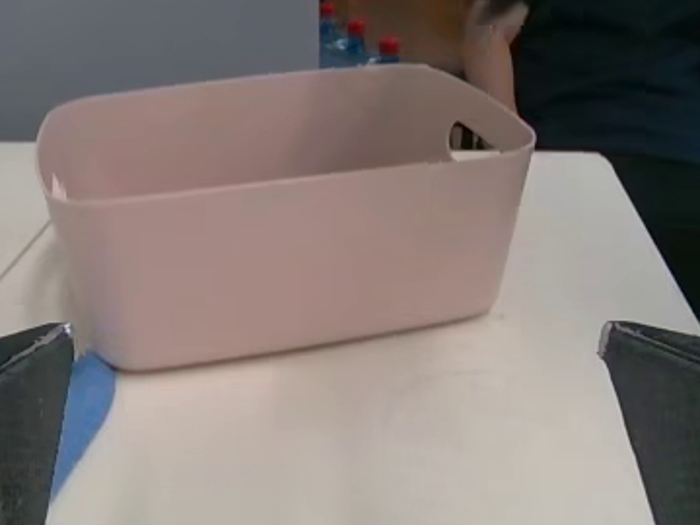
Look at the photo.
What distance is the spot at (360, 413) from the camera at?
Options: 20.5 centimeters | 34.5 centimeters
Answer: 34.5 centimeters
how far is it the spot at (49, 166) to the spot at (45, 393)
Options: 16.5 centimeters | 67.0 centimeters | 33.2 centimeters
Answer: 33.2 centimeters
Depth reading at the spot at (337, 428)?
Options: 61.3 centimeters | 33.5 centimeters
Answer: 33.5 centimeters
closer to camera: the spot at (183, 465) or the spot at (49, 166)?
Options: the spot at (49, 166) | the spot at (183, 465)
Answer: the spot at (183, 465)
What's the distance to the spot at (325, 494) from the camera position?
Options: 58.3 centimeters | 15.5 centimeters | 30.0 centimeters
Answer: 30.0 centimeters
Give me the range from the camera to the spot at (306, 352).
Options: 97.9 centimeters | 61.3 centimeters | 38.3 centimeters
Answer: 38.3 centimeters
Please verify whether the lens is less than 20 centimeters from the spot at (45, 393).
Options: No | Yes
Answer: Yes
Find the real distance, not the image one, between the spot at (360, 413) and the spot at (325, 494).
Options: 1.0 centimeters | 1.7 centimeters | 3.0 centimeters | 5.2 centimeters
Answer: 5.2 centimeters
